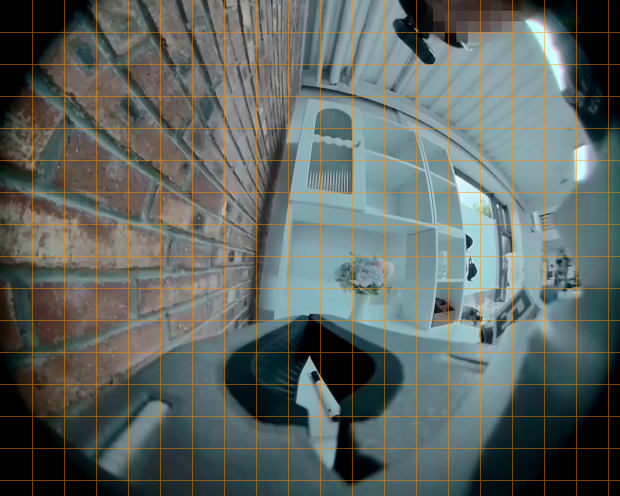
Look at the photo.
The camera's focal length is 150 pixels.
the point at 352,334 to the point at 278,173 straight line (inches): 37
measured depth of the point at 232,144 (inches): 11
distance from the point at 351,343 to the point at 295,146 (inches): 43
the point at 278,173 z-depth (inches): 34
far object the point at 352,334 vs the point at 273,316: point at 273,316
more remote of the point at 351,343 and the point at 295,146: point at 295,146
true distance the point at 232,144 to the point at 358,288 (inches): 20
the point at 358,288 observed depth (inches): 16
